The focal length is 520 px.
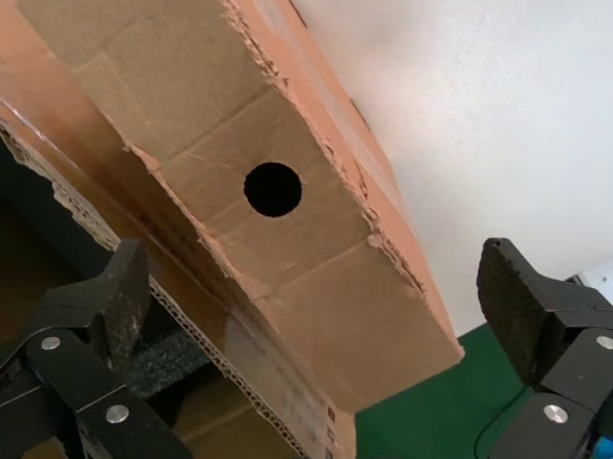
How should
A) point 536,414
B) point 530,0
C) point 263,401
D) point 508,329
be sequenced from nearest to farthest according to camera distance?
point 536,414
point 508,329
point 263,401
point 530,0

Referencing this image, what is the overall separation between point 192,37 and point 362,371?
129mm

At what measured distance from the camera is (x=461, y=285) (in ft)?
1.57

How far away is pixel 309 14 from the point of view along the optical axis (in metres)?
0.36

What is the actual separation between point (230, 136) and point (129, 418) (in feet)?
0.31

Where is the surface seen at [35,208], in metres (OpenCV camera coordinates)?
(-0.265, -0.020, 0.490)

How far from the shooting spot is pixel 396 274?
0.18 metres

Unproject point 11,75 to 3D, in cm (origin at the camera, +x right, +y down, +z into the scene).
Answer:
(-13.0, -6.8, 22.0)

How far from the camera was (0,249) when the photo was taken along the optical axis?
0.48 m

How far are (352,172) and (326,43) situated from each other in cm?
22.3

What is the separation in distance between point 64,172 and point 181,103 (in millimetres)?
93

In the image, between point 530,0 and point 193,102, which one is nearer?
point 193,102

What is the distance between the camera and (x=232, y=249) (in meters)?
0.17

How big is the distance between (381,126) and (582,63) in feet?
0.48

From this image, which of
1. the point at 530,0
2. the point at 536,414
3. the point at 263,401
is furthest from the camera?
the point at 530,0

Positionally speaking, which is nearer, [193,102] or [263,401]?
[193,102]

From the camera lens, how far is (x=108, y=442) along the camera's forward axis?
0.08 meters

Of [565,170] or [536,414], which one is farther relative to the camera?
[565,170]

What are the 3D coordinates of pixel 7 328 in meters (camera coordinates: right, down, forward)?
(-0.279, 0.092, 0.467)

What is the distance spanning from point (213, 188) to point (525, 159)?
327 millimetres

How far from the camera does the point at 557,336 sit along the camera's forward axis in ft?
0.39

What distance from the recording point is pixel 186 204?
16.8cm

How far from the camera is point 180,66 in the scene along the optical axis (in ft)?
0.49
